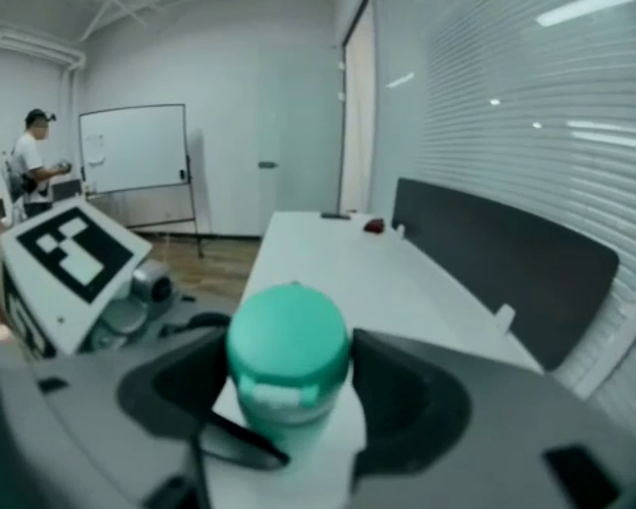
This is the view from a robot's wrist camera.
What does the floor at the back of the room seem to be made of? Wood or wood-look planks
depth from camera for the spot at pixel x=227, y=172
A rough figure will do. 2.1 metres.
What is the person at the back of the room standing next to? The person is standing next to a whiteboard on a stand.
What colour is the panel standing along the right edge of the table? The panel is dark grey.
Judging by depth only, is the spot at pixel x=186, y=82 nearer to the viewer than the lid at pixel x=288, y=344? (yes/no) No.
